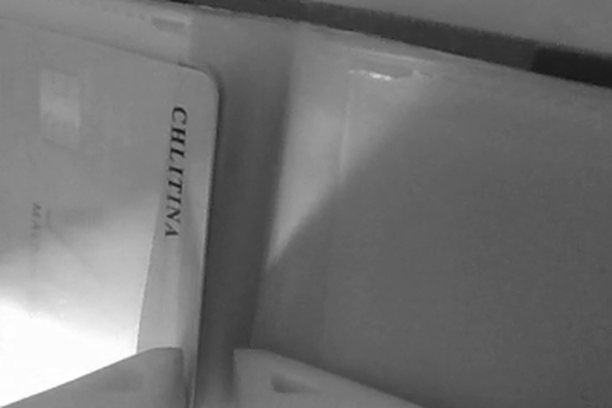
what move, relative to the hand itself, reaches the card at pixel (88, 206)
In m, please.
It's 0.019 metres to the left, 0.015 metres up and 0.022 metres forward.
